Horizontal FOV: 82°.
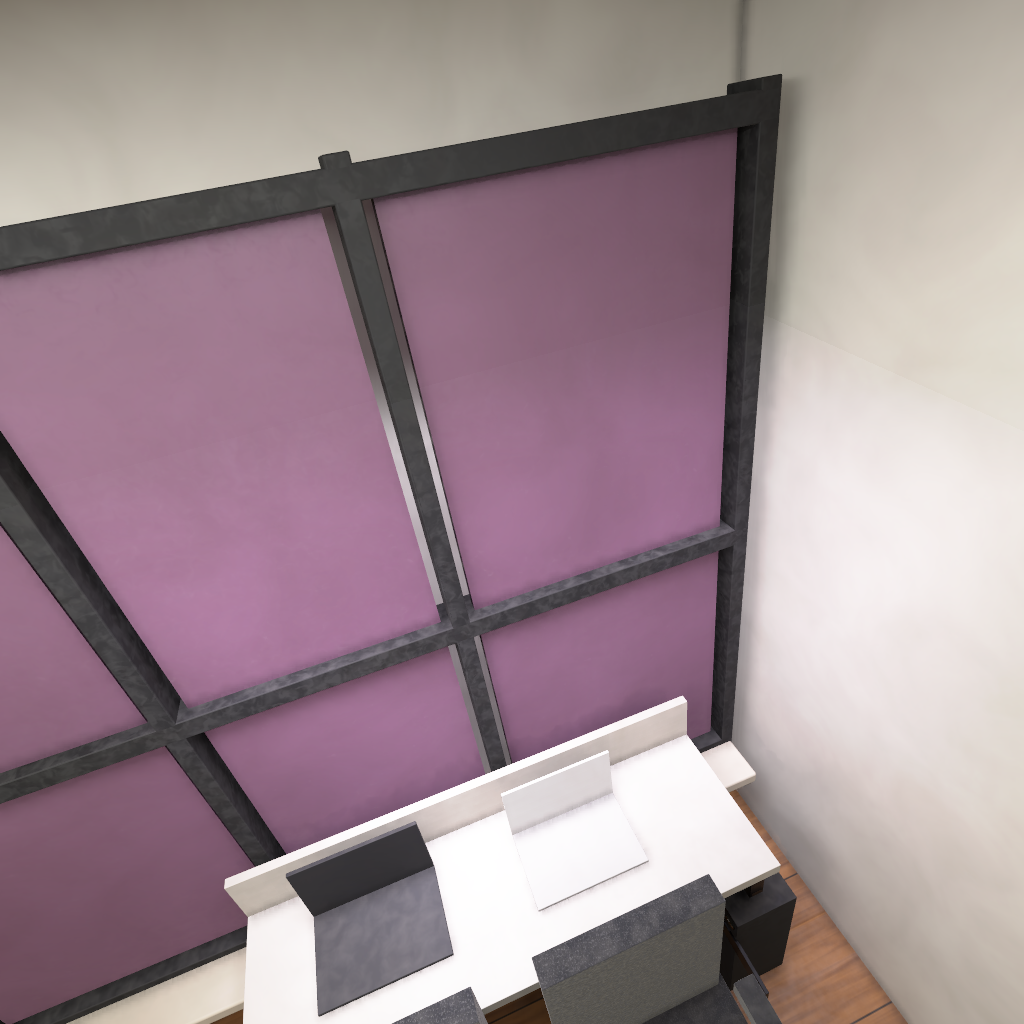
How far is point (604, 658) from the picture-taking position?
76.99 inches

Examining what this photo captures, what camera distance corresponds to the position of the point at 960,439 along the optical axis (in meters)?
1.19

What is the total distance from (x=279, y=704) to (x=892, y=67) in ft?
6.34

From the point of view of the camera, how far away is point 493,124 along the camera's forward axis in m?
1.33

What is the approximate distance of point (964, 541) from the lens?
124.6 cm

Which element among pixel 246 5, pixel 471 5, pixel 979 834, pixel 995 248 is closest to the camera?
pixel 995 248

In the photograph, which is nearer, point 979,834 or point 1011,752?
point 1011,752

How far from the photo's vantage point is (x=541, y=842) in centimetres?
187.8

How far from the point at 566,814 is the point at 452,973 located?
54.0cm

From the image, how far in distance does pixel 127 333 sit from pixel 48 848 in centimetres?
144.0

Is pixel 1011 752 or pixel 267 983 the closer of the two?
pixel 1011 752

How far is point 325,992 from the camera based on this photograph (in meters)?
1.62

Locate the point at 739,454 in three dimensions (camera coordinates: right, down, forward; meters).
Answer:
(0.641, -0.162, 1.669)

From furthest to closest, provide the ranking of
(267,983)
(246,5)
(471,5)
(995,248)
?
(267,983), (471,5), (246,5), (995,248)

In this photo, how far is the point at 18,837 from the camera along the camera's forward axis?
1.55 metres

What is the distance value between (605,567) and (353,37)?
1.38 m

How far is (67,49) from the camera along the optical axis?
41.73 inches

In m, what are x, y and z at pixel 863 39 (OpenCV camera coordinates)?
(0.673, -0.905, 1.133)

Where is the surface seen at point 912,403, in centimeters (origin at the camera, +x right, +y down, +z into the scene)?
(85.6, -23.2, 126.6)

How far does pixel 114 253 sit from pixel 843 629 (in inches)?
76.15

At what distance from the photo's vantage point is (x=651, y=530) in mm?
1752

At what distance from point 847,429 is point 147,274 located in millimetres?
1548

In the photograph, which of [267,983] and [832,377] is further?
[267,983]
